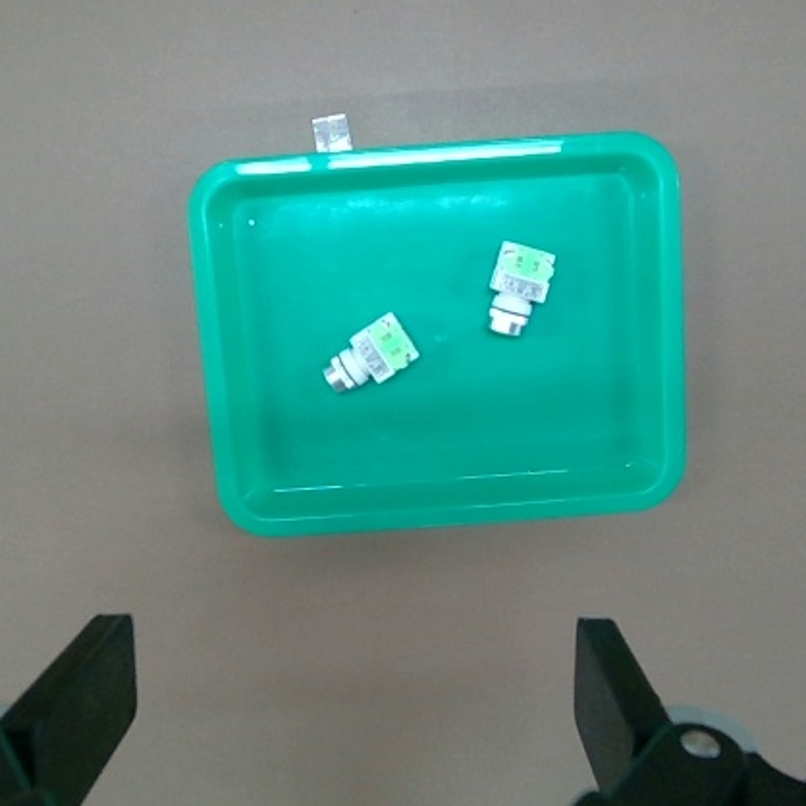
[INFO] the green tray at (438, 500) camera distance: 54.1 centimetres
[INFO] lateral correction for the green tray: 3.4 centimetres right
